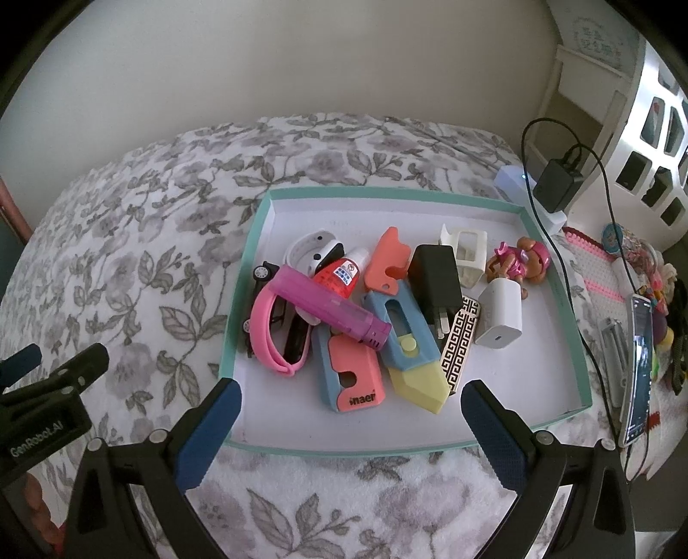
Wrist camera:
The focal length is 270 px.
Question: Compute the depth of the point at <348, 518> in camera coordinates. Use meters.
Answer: The depth is 0.139 m.

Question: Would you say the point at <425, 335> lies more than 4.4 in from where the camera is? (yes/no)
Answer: yes

